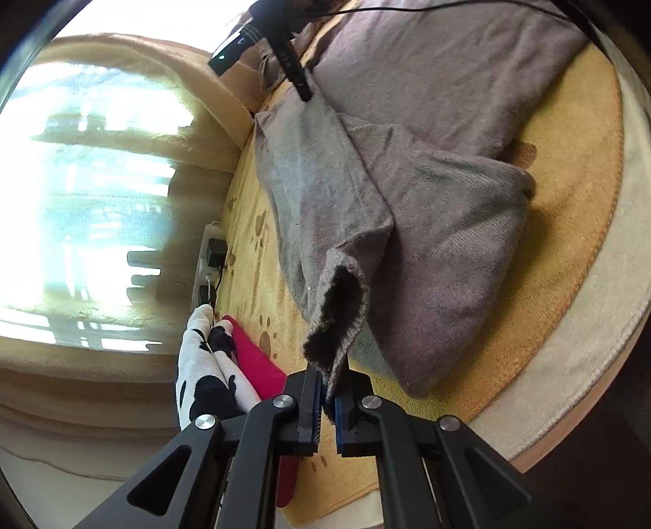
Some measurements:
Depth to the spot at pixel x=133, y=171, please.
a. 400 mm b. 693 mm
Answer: a.
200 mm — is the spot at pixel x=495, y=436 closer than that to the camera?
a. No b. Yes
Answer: b.
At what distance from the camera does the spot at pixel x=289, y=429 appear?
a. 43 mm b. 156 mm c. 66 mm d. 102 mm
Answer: c.
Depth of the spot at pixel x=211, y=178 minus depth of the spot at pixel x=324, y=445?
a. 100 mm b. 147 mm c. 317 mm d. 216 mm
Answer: c.
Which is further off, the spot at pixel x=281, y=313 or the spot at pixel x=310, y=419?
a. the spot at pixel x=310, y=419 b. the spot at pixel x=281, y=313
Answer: b.
